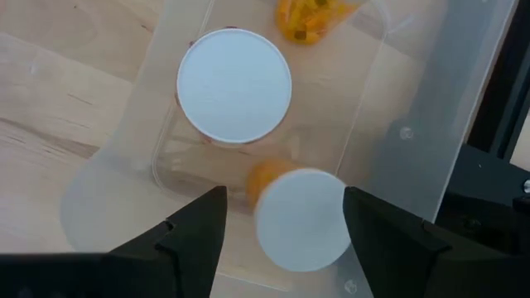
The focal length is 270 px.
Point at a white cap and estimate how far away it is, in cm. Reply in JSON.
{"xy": [234, 74], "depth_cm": 10.2}
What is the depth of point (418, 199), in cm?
16.0
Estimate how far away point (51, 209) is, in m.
0.160
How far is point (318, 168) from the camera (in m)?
0.187
